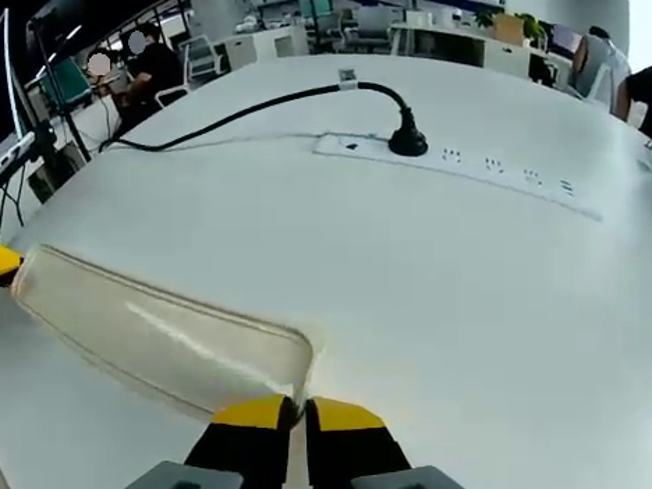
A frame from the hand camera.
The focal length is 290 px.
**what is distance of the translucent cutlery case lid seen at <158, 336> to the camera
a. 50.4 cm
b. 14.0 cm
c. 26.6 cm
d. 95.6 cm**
b. 14.0 cm

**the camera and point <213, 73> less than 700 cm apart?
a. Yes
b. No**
a. Yes

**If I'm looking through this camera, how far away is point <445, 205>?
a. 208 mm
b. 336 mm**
a. 208 mm

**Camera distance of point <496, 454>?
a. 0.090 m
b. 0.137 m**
a. 0.090 m

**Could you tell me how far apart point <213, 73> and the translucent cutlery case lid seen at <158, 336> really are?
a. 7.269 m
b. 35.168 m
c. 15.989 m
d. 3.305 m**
d. 3.305 m

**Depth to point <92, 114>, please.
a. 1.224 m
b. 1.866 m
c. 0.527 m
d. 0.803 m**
a. 1.224 m

